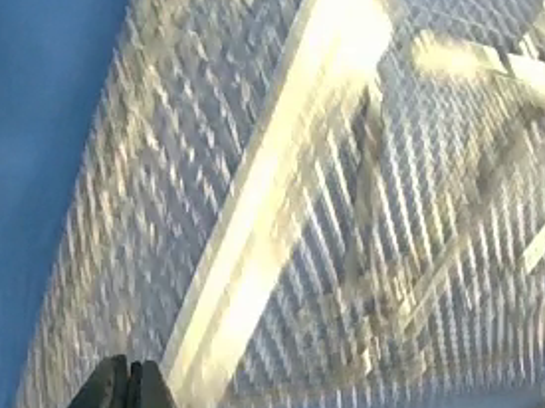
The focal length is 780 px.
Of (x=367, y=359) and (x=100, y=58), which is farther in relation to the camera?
(x=367, y=359)

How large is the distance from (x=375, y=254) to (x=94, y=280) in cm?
12.4

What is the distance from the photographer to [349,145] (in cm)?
25.0

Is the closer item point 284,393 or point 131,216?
point 131,216

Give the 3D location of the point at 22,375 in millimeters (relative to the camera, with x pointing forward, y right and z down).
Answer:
(214, -72, 49)

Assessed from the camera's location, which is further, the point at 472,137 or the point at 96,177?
the point at 472,137

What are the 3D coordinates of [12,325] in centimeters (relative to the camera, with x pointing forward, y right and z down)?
(20.2, -7.0, 3.3)

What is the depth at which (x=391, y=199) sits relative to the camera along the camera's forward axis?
0.278 metres

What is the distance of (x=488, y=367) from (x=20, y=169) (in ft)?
0.982

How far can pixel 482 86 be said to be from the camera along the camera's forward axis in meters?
0.276

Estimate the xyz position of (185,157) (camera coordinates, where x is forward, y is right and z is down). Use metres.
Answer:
(0.186, -0.021, -0.011)

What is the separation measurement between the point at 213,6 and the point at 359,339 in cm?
17.6

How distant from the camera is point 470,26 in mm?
256

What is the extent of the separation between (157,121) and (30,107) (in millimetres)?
30

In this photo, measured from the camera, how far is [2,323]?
200mm

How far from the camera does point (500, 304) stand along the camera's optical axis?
377 millimetres

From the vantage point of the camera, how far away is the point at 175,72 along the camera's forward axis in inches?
7.16

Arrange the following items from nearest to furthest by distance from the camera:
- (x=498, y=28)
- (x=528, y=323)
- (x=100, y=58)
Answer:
(x=100, y=58) → (x=498, y=28) → (x=528, y=323)

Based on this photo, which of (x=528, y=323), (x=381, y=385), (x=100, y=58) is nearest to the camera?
(x=100, y=58)

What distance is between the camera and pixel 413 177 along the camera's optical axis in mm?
280

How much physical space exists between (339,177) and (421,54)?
43 millimetres

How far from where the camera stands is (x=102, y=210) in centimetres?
19.3
